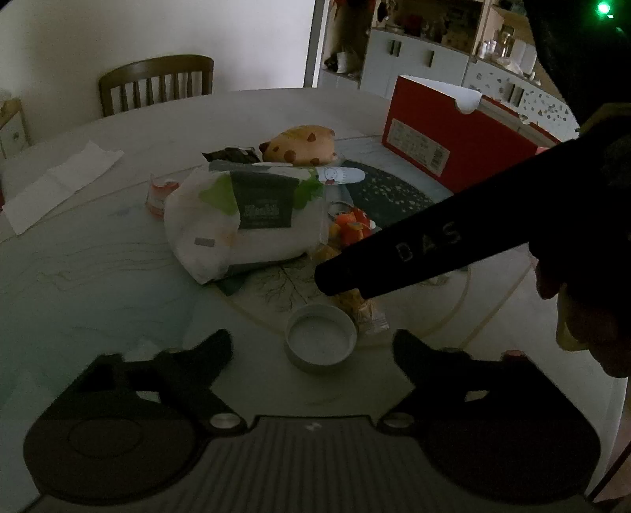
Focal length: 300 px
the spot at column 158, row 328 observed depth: 159 millimetres
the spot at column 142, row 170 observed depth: 276 millimetres
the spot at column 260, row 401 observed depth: 139 millimetres
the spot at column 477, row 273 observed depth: 230 millimetres
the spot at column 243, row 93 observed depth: 499 millimetres
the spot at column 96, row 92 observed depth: 735 millimetres
